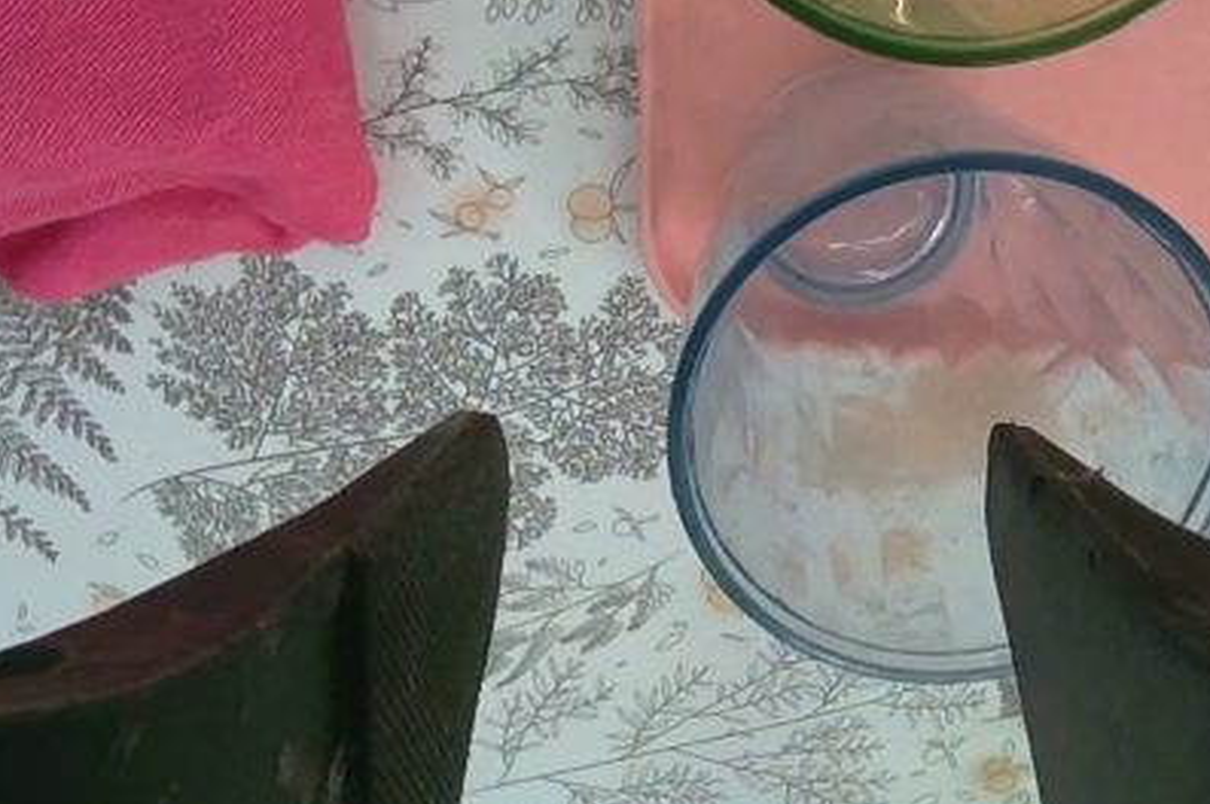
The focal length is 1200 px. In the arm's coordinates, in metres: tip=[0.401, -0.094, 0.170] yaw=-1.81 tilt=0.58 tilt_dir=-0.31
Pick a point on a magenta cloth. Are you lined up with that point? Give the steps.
Magenta cloth: pixel (62, 53)
Spot straight below the gripper: (736, 374)
Error right in the picture ~ -0.136 m
Error up in the picture ~ 0.040 m
Picture right, in the arm's axes = (cos(yaw), sin(yaw)) = (cos(-1.81), sin(-1.81)) = (-0.237, -0.972)
Picture up, in the arm's axes = (-sin(yaw), cos(yaw)) = (0.972, -0.237)
Move = error right * picture right + error up * picture up = -0.136 * (-0.237, -0.972) + 0.040 * (0.972, -0.237) = (0.071, 0.123) m
Goal = tip + move = (0.401, -0.094) + (0.071, 0.123) = (0.472, 0.029) m
Distance to move = sqrt(0.071**2 + 0.123**2) = 0.142 m
Lined up (within 0.02 m)? 0.142 >= 0.02, so no
